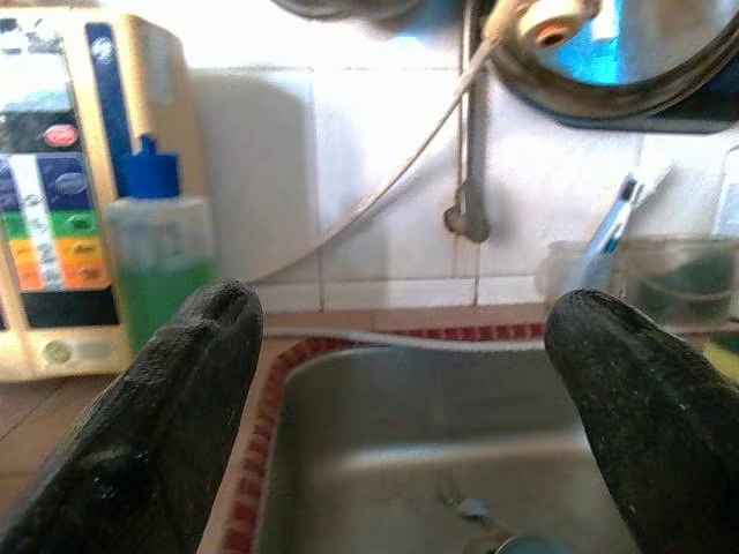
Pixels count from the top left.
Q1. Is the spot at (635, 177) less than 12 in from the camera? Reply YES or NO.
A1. NO

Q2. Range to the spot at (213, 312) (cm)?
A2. 8.4 cm

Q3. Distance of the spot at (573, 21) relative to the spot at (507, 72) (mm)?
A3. 181 mm

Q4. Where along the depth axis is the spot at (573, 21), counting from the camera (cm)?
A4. 30.2 cm

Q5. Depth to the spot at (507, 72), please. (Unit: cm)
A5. 47.7 cm

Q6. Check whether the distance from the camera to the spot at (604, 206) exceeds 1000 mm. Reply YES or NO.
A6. NO

